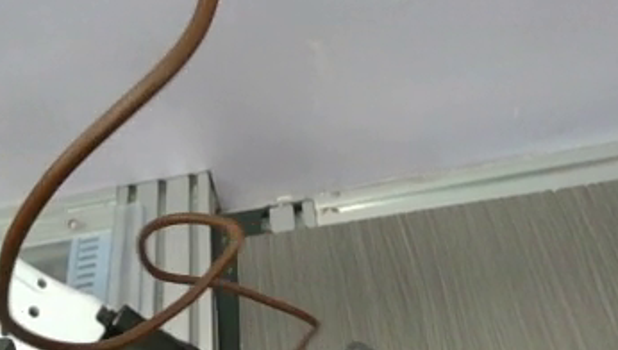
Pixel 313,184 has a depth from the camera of 0.75 m.
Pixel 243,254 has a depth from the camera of 0.65 m.
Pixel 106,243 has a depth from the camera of 0.67 m.
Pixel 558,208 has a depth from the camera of 0.64 m.
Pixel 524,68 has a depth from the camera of 0.70 m.
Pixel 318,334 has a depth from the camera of 0.57 m.
